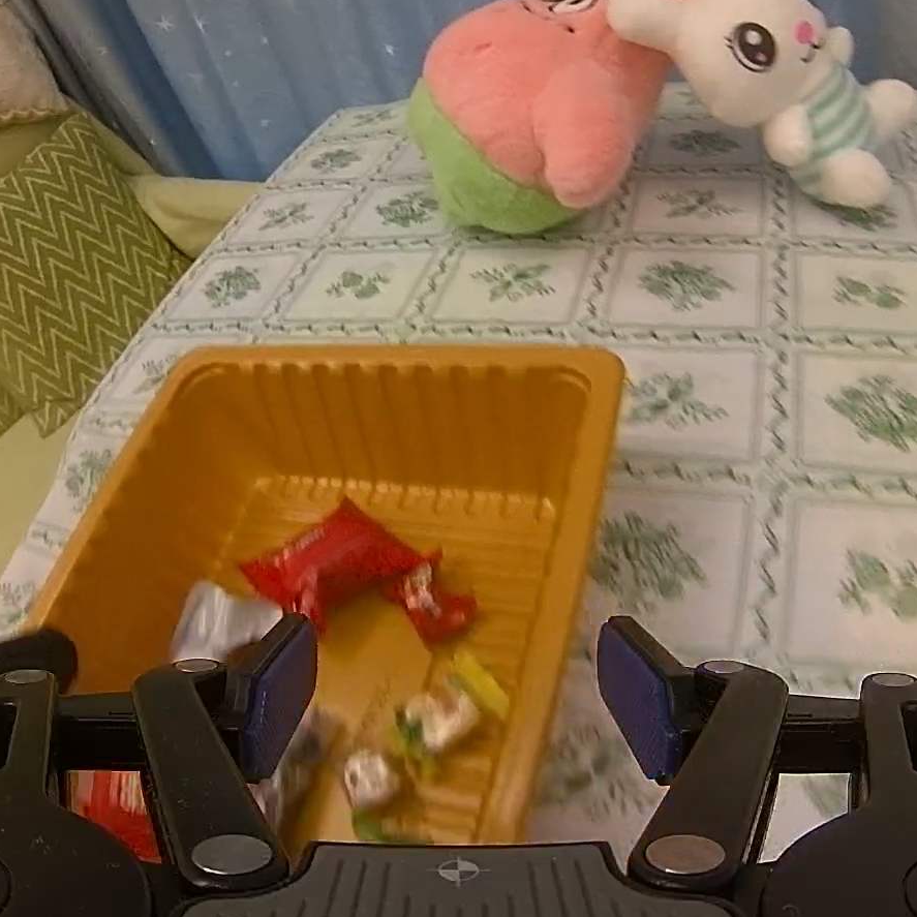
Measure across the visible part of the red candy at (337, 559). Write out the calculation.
Actual size ≈ 5.5 cm
Edges: (275, 602), (383, 528)
Size in the image = √((383 - 275)² + (602 - 528)²) = 131 px
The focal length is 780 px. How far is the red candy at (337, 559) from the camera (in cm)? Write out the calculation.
Distance = focal length × actual size / size in the image = 780 × 5.5 / 131 = 32.7 cm
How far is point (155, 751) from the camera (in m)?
0.072
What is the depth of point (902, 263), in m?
0.374
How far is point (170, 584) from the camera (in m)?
0.334
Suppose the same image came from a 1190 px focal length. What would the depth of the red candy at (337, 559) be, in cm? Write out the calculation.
Distance = focal length × actual size / size in the image = 1190 × 5.5 / 131 = 50.0 cm
